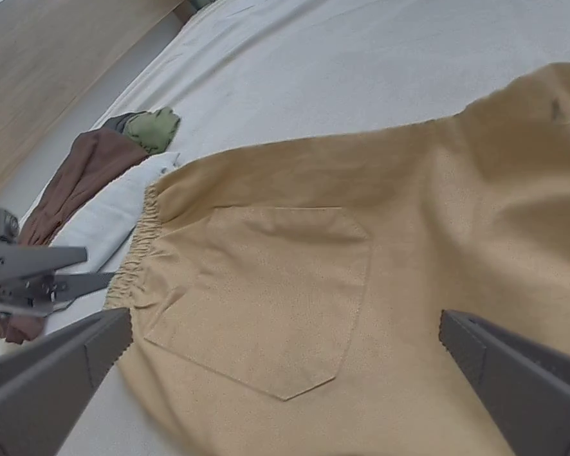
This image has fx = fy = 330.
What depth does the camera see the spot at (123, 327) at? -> around 0.098 m
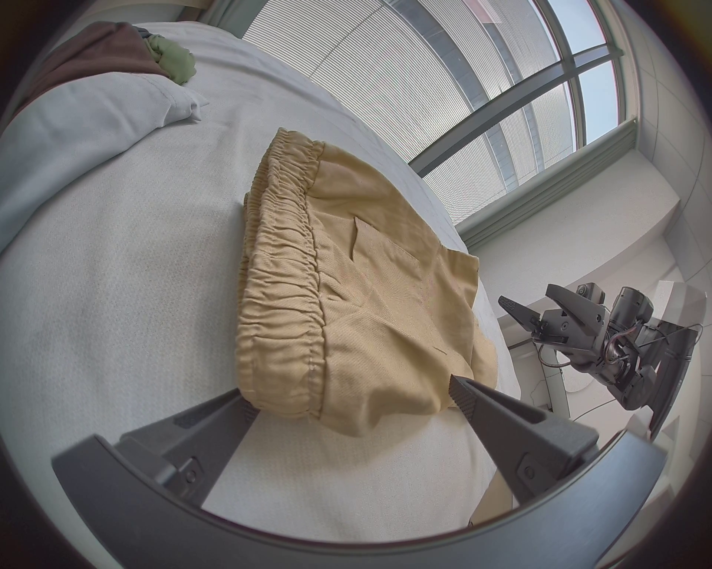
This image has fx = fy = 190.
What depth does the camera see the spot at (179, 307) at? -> around 0.076 m
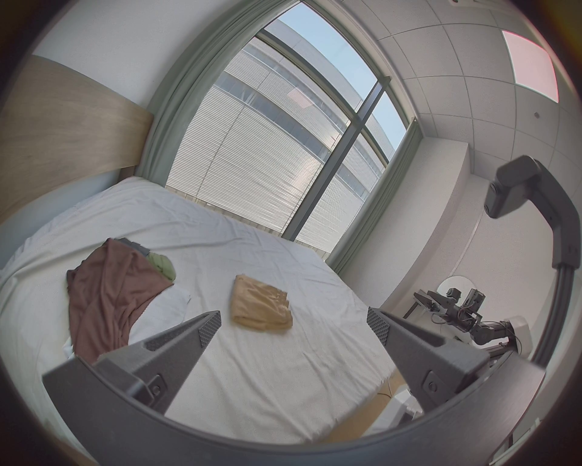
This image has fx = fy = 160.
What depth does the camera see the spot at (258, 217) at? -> around 1.593 m
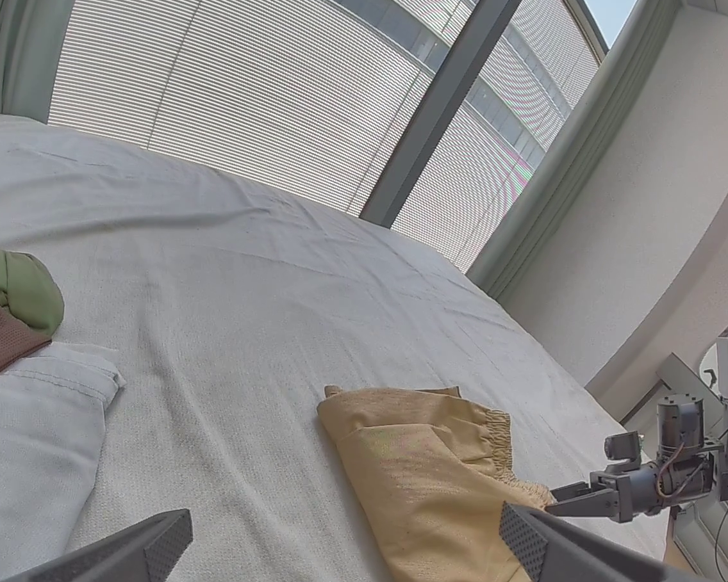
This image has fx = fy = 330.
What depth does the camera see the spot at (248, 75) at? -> around 1.021 m
